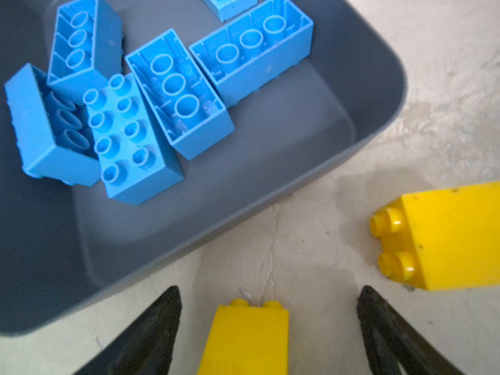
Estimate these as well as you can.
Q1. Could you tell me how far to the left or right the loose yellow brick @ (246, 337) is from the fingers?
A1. 0.8 centimeters to the left

